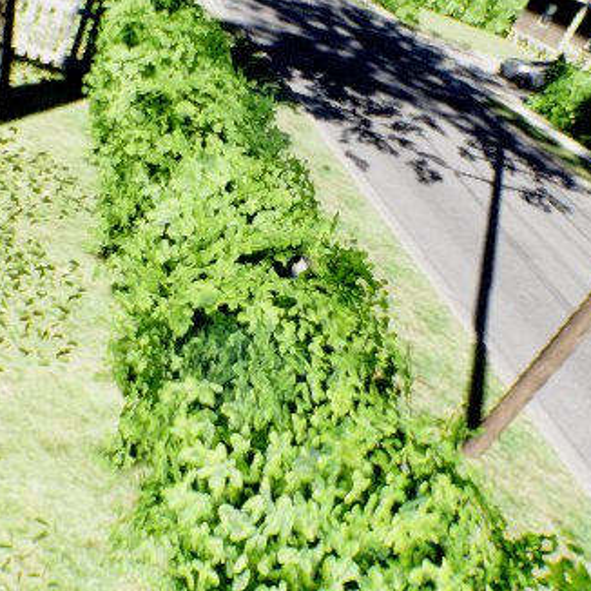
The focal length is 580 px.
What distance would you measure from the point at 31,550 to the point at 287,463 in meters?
2.23

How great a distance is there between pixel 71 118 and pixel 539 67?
2430cm

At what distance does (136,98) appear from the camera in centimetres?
526

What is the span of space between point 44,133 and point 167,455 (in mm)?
5670

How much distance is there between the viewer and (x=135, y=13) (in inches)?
243

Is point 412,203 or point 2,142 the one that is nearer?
point 2,142

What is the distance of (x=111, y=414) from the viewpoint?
4.63 m

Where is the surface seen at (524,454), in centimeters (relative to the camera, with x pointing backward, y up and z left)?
(-618, -152, -225)

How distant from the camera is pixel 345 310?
3.62 meters

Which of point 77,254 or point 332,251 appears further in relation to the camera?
point 77,254

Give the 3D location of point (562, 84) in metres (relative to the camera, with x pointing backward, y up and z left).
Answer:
(-21.42, 7.94, -9.84)

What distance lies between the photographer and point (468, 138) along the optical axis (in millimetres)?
15749

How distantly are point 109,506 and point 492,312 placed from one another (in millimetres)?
6095

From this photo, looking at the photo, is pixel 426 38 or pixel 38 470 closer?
pixel 38 470

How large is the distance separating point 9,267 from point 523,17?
46.8m

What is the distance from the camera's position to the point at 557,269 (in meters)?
10.7

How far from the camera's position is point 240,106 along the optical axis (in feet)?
17.5

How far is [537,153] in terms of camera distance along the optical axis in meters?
17.5

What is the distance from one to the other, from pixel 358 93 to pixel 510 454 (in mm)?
11465

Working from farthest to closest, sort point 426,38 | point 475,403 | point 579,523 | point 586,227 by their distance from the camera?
1. point 426,38
2. point 586,227
3. point 475,403
4. point 579,523

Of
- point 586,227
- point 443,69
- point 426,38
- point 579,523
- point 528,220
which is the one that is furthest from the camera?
point 426,38

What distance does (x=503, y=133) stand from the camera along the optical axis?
58.9 ft

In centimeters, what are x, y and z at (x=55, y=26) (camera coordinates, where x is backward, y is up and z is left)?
(-827, 417, 371)
